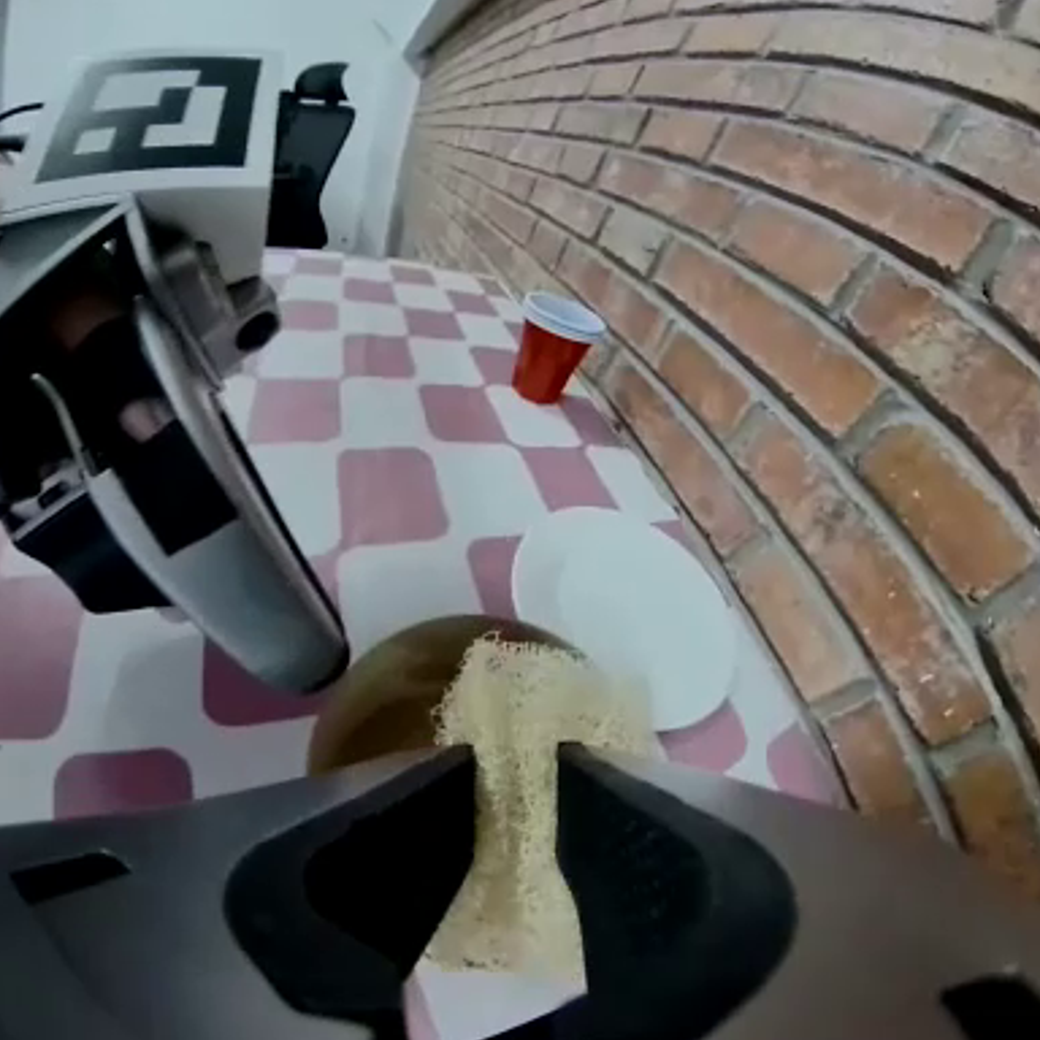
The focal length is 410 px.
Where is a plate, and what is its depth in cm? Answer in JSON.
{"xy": [629, 608], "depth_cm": 25.6}
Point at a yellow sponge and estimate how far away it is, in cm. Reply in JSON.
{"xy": [513, 754], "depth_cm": 11.3}
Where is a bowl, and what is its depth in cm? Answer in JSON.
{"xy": [377, 675], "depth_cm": 14.6}
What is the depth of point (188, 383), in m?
0.077
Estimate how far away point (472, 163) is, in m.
0.788
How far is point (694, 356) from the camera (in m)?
0.316
